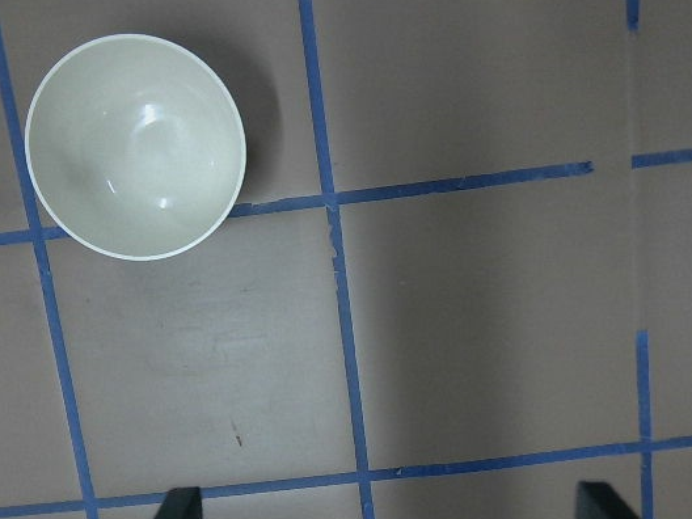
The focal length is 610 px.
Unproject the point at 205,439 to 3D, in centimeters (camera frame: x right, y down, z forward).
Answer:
(-12.0, 15.4, 51.4)

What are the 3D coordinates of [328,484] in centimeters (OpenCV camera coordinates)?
(-1.5, 19.4, 51.8)

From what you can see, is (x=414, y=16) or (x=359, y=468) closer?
(x=414, y=16)

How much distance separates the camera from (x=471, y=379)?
1.654 ft

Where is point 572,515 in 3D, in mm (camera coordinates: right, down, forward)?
(195, 222, 521)

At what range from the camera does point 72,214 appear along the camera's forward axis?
0.435m

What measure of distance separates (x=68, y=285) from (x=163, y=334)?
87mm

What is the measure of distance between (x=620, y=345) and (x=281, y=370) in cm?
28.0

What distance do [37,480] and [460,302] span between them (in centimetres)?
39.6

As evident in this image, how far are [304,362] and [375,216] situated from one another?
0.134 m

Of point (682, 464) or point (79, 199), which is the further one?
point (682, 464)

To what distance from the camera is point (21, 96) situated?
0.477m

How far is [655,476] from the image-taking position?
0.516 metres

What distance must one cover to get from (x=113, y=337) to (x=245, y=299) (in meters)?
0.116

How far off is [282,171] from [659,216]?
0.300 meters

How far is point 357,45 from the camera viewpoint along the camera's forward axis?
46.8cm

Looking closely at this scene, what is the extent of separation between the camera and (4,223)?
490 mm

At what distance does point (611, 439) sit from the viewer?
0.511 meters

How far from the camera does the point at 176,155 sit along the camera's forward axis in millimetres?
480

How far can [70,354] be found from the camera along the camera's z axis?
1.652ft
